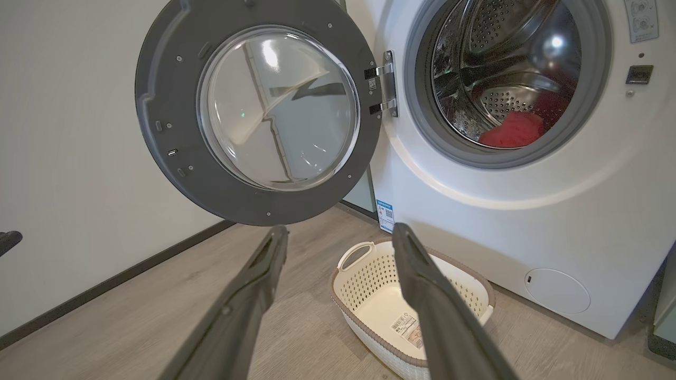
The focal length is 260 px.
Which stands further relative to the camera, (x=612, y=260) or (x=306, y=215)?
(x=306, y=215)

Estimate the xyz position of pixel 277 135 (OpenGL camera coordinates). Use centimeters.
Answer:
(-11.7, 10.6, -50.1)

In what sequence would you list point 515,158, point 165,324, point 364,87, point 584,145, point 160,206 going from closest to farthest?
point 584,145
point 515,158
point 364,87
point 165,324
point 160,206

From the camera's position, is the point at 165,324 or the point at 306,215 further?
the point at 165,324

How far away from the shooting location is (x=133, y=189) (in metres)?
0.968

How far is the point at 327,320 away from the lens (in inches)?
25.68

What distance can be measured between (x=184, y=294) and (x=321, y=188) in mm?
659

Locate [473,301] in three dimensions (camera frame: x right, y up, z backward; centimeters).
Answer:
(27.5, -22.4, -51.3)

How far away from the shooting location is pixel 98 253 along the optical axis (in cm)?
95.6

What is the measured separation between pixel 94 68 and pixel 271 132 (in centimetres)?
77.4

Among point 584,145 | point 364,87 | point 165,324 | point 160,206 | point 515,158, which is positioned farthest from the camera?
point 160,206

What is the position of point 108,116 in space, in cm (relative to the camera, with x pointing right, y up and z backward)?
(-78.9, 25.5, -85.2)

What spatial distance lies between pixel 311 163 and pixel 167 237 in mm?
911

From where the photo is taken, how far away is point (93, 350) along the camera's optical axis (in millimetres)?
724

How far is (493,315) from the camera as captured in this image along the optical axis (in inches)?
22.71

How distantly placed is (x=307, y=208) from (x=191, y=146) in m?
0.273

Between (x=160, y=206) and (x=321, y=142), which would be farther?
(x=160, y=206)

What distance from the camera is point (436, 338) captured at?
0.201 feet

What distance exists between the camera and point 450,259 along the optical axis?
54.8cm

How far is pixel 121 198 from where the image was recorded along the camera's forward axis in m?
0.951

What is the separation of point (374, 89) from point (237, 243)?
83.7 centimetres

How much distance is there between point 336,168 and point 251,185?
185 mm

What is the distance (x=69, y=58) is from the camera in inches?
29.20
